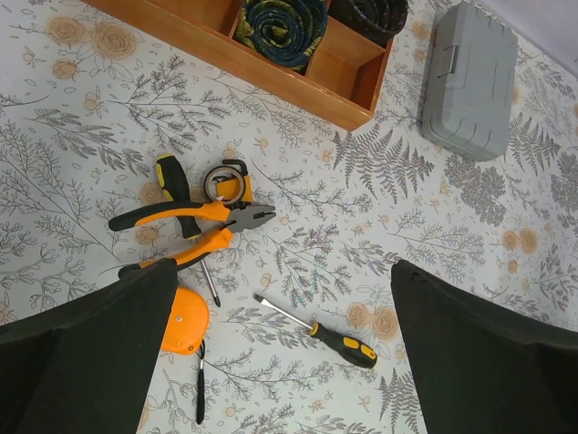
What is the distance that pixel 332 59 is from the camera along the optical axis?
43.9cm

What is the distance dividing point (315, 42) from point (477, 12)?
0.278m

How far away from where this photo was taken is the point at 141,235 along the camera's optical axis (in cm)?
33.8

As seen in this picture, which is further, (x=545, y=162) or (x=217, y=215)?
(x=545, y=162)

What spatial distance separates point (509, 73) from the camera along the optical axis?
1.609ft

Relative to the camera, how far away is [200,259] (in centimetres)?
33.4

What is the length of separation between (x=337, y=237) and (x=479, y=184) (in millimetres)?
250

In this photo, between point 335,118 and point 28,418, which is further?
point 335,118

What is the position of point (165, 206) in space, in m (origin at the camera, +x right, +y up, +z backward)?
(-0.107, 0.009, -0.308)

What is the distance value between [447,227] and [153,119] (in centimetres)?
38.7

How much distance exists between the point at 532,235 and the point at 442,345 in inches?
21.71

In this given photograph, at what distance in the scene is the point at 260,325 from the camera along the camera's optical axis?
1.209 ft

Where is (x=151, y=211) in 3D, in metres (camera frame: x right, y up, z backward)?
(-0.116, 0.005, -0.301)

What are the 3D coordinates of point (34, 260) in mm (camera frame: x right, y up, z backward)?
(-220, -37, -304)

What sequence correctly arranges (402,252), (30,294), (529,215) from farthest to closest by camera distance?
(529,215)
(402,252)
(30,294)

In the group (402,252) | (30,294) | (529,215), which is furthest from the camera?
(529,215)

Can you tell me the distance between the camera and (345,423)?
38.9 cm

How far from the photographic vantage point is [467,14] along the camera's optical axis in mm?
473

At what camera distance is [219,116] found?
38.1 centimetres

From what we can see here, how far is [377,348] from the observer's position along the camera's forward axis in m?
0.416

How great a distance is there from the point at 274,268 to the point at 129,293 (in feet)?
0.920

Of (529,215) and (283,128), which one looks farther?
(529,215)

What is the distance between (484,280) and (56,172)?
52.9 cm
